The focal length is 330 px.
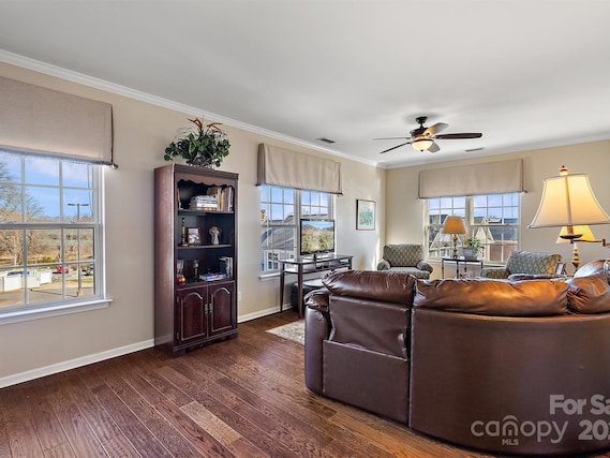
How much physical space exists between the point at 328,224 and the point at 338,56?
3.16 metres

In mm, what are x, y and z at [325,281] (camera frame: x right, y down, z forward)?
(148, 370, 2328)

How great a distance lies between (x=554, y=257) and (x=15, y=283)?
580 centimetres

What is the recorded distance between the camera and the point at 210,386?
262 cm

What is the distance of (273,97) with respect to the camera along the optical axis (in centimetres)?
340

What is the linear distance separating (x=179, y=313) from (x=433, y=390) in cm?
241

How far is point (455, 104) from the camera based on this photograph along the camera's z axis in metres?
3.49

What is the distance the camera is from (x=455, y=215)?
599 cm

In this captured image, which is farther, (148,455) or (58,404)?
(58,404)

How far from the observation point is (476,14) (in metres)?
2.04

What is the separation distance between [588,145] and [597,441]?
4.59 meters

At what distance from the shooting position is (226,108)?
3770mm

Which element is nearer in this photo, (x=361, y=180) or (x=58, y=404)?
(x=58, y=404)

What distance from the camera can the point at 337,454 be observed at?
5.95ft

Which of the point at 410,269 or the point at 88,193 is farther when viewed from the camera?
the point at 410,269

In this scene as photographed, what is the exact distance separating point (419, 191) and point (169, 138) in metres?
4.56

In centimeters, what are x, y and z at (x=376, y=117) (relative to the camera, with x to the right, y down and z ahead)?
(86, -133, 393)

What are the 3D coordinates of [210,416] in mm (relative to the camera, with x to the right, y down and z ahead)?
(-618, 1238, 2213)

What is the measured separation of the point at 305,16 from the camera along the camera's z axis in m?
2.11

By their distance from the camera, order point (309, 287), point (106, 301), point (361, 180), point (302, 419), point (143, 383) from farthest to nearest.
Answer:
1. point (361, 180)
2. point (309, 287)
3. point (106, 301)
4. point (143, 383)
5. point (302, 419)

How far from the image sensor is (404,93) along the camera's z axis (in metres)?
3.25

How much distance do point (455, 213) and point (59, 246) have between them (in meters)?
5.83

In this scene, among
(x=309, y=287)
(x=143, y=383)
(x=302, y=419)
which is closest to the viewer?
(x=302, y=419)
